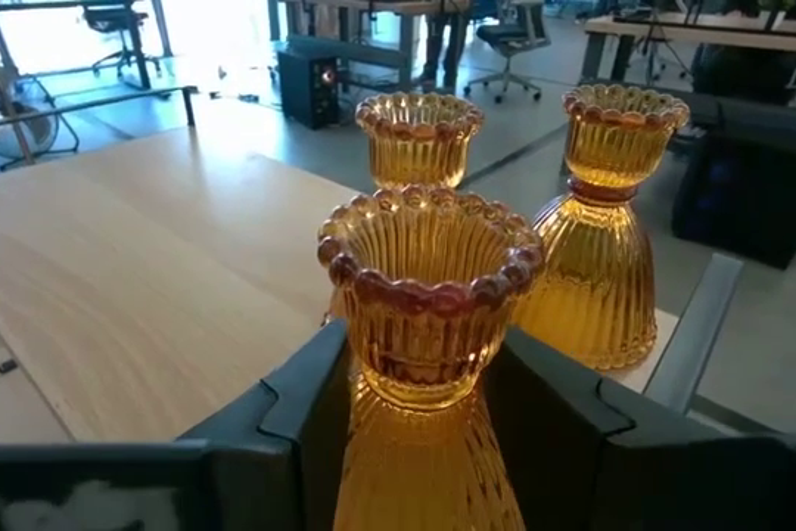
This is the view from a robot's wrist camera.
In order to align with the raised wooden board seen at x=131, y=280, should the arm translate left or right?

left

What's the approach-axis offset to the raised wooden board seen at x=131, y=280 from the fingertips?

11.0 centimetres

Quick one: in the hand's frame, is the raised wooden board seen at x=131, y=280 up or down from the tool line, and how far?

down: 3.2 centimetres

